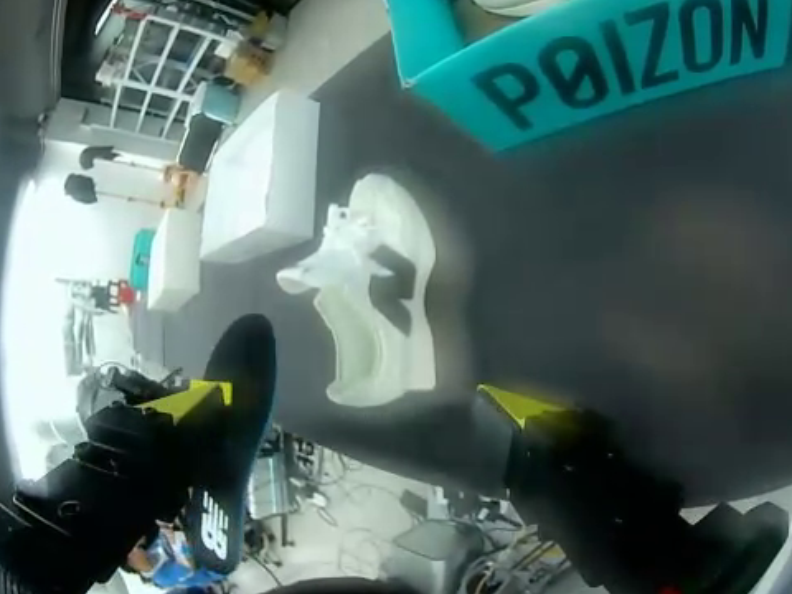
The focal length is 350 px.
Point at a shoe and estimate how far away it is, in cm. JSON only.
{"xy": [370, 268], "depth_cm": 38.0}
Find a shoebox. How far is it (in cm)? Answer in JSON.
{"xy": [490, 75], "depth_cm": 23.5}
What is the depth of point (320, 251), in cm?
39.4
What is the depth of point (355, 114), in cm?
57.1
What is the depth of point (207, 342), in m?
1.025
